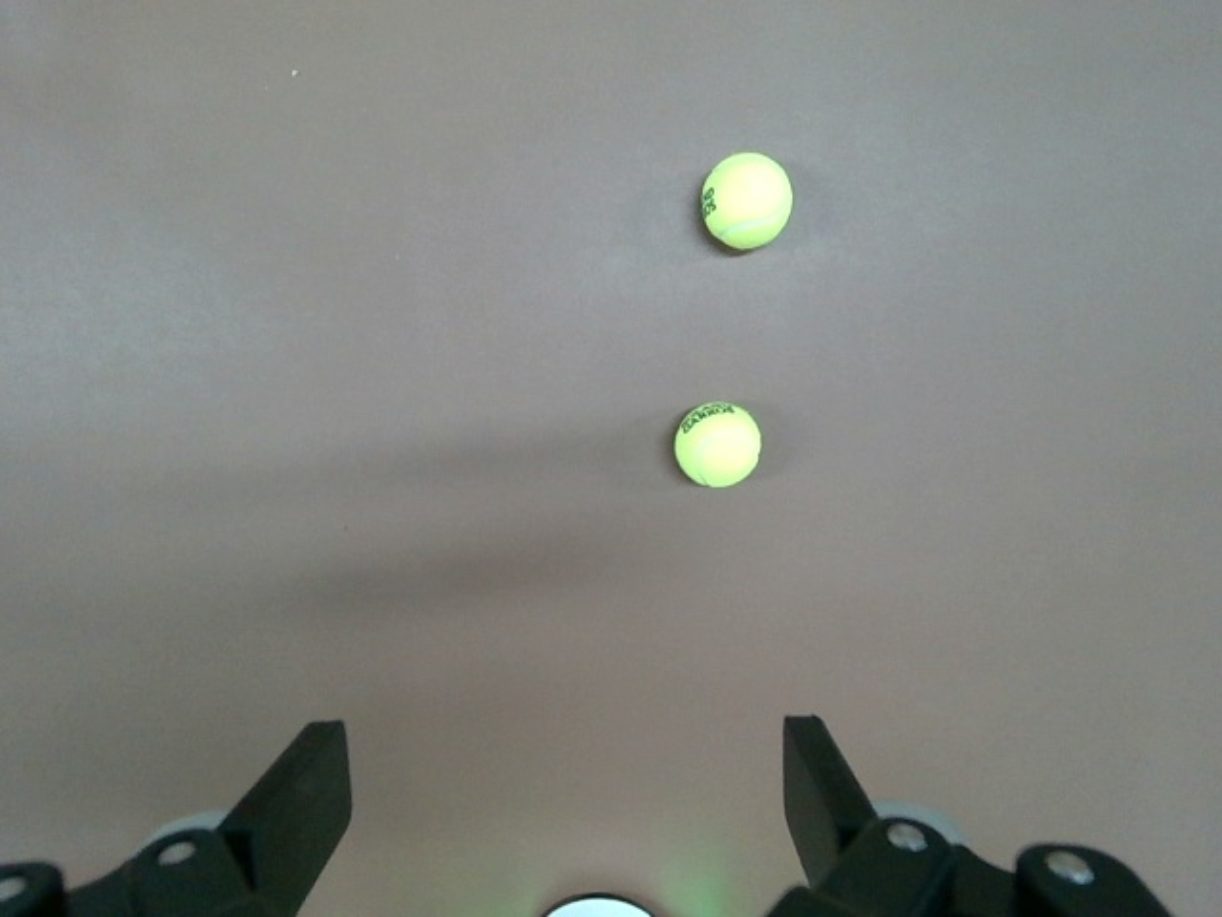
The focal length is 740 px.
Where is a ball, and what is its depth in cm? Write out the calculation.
Location: (745, 195)
Edges: (713, 234), (779, 168)
Apparent size = √((779 - 713)² + (234 - 168)²) = 93 px
Physical size ≈ 6.6 cm
Depth = focal length · physical size / apparent size = 740 · 6.6 / 93 = 52.5 cm
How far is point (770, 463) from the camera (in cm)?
62.9
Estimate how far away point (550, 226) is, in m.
0.595
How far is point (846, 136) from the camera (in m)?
0.578
